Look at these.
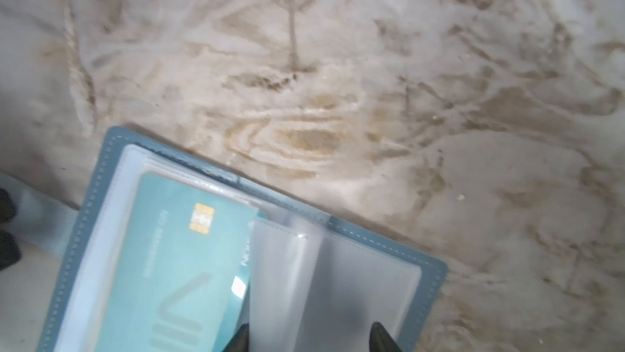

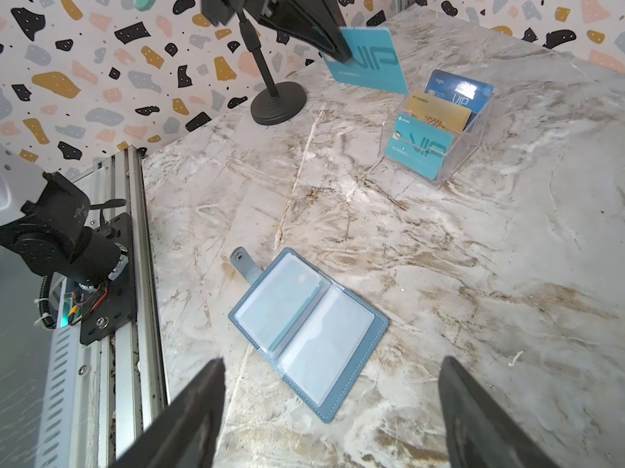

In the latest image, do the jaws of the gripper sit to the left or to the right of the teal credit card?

Left.

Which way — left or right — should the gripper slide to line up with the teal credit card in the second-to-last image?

Left.

